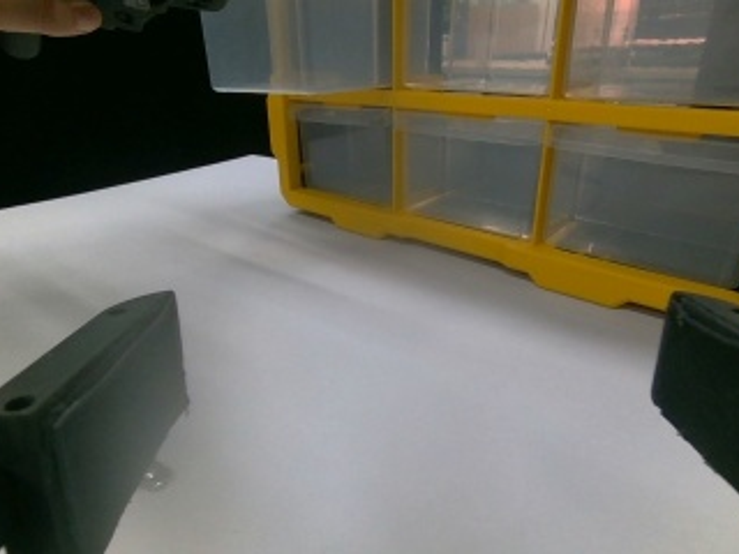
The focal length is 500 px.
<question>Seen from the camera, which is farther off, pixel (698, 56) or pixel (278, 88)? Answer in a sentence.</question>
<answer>Of the pair pixel (698, 56) and pixel (278, 88), the one farther out is pixel (278, 88).</answer>
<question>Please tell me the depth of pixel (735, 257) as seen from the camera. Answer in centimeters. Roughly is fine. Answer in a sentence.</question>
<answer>The picture puts pixel (735, 257) at a depth of 27 cm.</answer>
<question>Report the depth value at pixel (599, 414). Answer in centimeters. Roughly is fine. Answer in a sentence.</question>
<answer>The distance between the lens and pixel (599, 414) is 23 cm.</answer>
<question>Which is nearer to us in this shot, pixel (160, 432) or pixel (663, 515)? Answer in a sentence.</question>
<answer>Checking pixel (160, 432) against pixel (663, 515), the one with less depth is pixel (160, 432).</answer>
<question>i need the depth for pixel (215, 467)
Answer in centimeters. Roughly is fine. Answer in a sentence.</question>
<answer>From where the picture was taken, pixel (215, 467) is about 21 cm away.</answer>
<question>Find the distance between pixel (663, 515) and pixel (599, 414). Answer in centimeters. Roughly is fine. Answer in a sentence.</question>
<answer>Pixel (663, 515) and pixel (599, 414) sit about 5 cm from each other.</answer>
